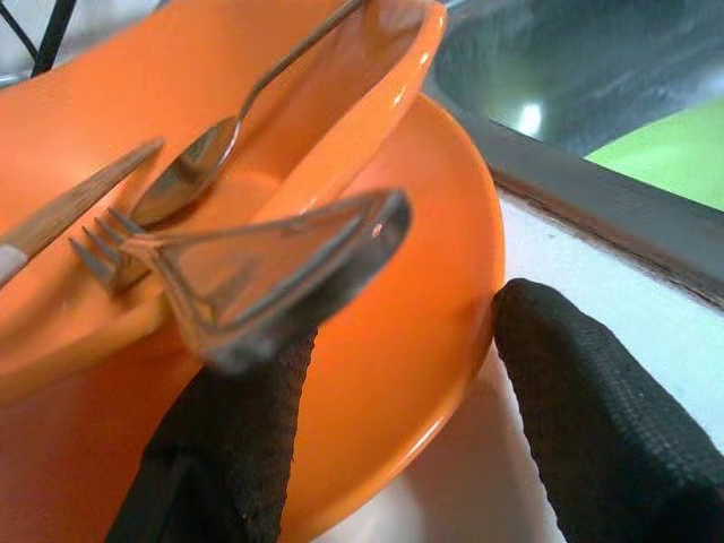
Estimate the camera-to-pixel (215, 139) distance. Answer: 175 mm from the camera.
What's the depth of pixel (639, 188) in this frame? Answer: About 142 mm.
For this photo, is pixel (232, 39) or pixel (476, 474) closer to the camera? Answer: Pixel (476, 474), it seems.
